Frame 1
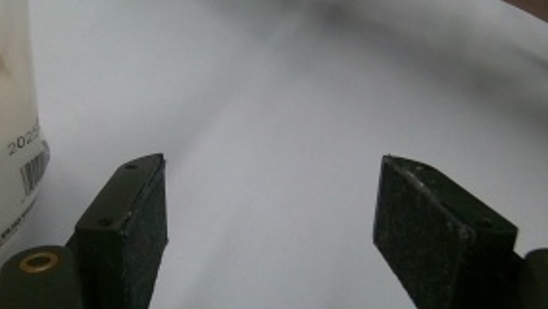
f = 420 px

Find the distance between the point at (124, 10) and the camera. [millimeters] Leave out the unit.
251

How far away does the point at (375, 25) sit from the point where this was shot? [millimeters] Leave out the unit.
330

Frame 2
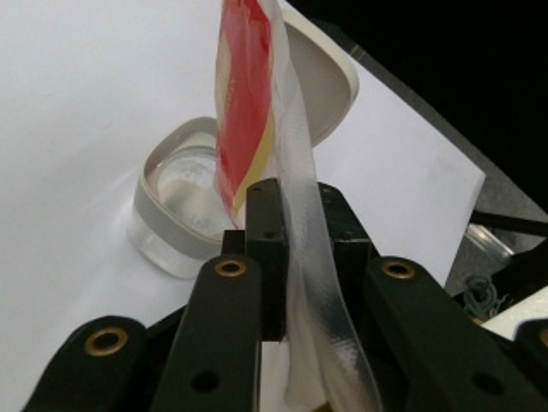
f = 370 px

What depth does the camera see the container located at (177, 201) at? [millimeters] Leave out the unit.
312

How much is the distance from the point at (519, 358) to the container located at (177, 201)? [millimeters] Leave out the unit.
279

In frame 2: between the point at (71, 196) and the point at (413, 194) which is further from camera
point at (413, 194)

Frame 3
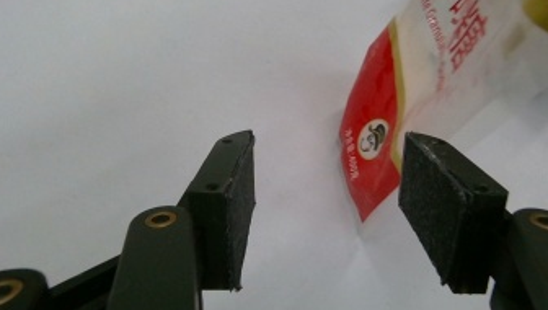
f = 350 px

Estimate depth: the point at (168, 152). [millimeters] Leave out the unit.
197

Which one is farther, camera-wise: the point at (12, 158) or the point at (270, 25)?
point at (270, 25)

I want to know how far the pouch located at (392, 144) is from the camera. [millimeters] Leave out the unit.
166

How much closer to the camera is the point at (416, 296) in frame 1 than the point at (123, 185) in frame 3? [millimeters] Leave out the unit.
91

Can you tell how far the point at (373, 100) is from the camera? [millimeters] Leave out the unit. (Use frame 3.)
186

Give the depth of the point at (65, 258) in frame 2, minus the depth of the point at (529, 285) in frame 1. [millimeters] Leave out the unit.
191

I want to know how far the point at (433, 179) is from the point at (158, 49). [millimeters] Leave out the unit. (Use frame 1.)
192

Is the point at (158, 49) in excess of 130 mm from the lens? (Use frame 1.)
Yes

